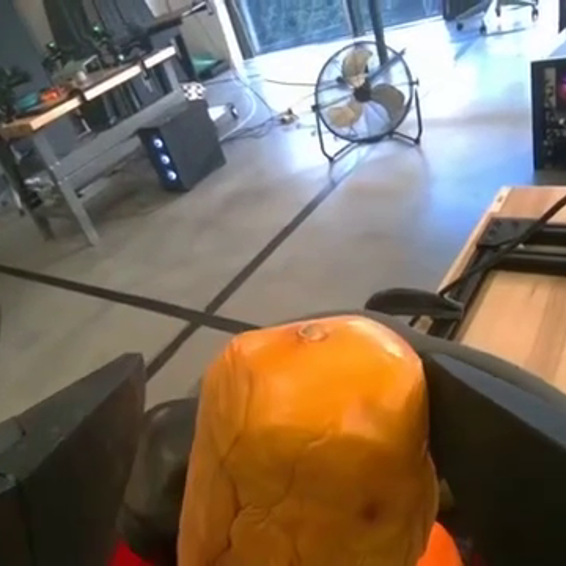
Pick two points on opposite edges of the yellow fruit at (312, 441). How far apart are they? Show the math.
True span ≈ 4.5 cm
Edge pixels: (195, 441), (426, 441)
Span in pixels = 426 - 195 = 231 px
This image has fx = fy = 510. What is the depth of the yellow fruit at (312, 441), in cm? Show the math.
Distance = focal length × true span / span in pixels = 510 × 4.5 / 231 = 9.9 cm
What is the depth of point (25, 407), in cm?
209.6
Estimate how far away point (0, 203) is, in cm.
433.1
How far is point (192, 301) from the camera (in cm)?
233.7
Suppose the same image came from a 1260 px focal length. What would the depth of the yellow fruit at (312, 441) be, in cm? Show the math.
Distance = focal length × true span / span in pixels = 1260 × 4.5 / 231 = 24.5 cm
